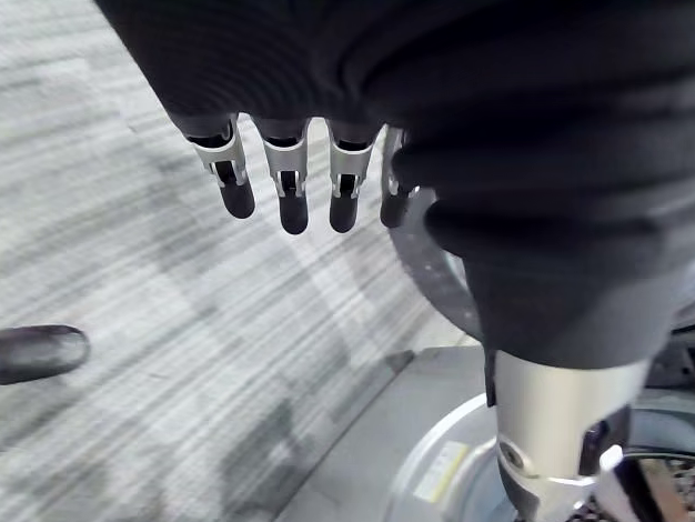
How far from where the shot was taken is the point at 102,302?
19.70 inches

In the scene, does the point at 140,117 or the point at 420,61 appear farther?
the point at 140,117

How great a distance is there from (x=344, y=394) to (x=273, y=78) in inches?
24.37

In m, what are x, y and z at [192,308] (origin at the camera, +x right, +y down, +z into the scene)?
(-0.248, 0.076, 0.548)

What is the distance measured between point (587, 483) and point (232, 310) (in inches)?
22.06

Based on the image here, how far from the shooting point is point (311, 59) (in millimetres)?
65

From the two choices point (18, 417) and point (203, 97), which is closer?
point (203, 97)

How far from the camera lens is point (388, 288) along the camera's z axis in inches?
28.25

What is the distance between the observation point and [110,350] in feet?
1.62

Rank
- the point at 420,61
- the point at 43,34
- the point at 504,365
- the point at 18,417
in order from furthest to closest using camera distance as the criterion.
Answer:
the point at 43,34 → the point at 18,417 → the point at 504,365 → the point at 420,61

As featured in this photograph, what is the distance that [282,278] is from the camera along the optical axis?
24.51 inches

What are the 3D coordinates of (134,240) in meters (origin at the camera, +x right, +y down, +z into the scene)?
(-0.328, -0.031, 0.536)

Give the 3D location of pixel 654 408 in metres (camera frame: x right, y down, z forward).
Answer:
(0.321, 0.154, 0.334)

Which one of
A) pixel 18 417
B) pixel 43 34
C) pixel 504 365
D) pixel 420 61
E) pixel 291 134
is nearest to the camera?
pixel 420 61

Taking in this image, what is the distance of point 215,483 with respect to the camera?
507 mm

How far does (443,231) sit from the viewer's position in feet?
0.24

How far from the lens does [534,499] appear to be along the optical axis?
80 mm

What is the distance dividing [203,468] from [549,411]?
58.4 centimetres

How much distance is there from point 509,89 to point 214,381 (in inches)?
23.01

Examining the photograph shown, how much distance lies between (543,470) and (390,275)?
2.150 ft

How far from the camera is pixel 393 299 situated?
0.72 meters

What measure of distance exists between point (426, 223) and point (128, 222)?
0.58 m

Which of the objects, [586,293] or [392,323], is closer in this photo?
[586,293]
